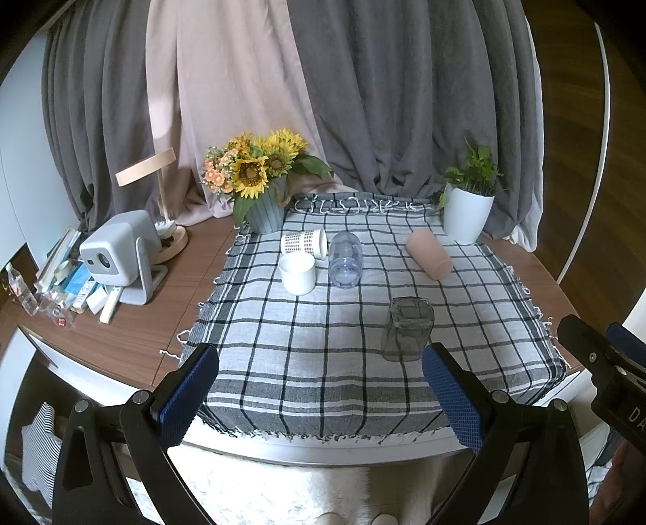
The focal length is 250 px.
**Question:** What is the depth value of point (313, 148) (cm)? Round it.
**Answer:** 65 centimeters

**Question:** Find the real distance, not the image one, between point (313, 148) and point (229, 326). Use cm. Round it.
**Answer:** 53 centimeters

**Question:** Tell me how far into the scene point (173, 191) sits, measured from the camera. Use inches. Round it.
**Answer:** 28 inches

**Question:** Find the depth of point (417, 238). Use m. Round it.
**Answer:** 0.51 meters

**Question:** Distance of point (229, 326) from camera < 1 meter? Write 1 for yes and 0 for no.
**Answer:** 1

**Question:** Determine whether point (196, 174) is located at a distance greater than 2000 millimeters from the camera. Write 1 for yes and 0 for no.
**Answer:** 0

